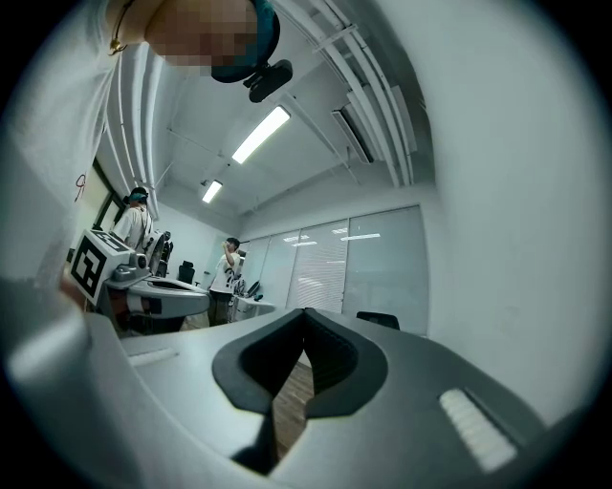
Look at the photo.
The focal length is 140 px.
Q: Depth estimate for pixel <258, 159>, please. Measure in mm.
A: Pixel <258, 159> sits about 2908 millimeters away.
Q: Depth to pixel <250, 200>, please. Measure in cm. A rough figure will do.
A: Close to 442 centimeters.
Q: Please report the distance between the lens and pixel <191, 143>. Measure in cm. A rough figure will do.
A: The camera is 232 centimeters from pixel <191, 143>.
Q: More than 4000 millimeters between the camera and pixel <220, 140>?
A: no
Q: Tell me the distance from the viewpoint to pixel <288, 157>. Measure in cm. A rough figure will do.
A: The camera is 284 centimeters from pixel <288, 157>.
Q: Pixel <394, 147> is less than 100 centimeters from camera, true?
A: no
